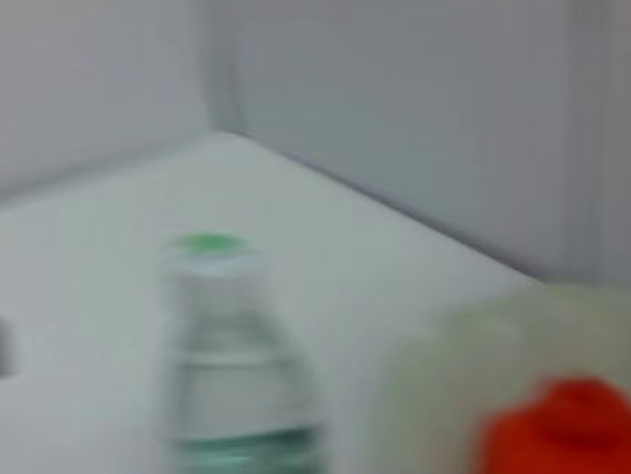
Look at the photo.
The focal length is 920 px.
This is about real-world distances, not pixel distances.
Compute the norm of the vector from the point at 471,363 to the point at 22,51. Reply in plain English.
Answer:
As the crow flies, the point at 471,363 to the point at 22,51 is 483 mm.
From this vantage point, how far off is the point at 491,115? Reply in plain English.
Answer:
The camera sees the point at 491,115 at a depth of 623 mm.
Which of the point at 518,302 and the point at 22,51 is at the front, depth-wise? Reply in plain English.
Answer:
Looking at the point at 518,302 and the point at 22,51, the camera sits closer to the point at 518,302.
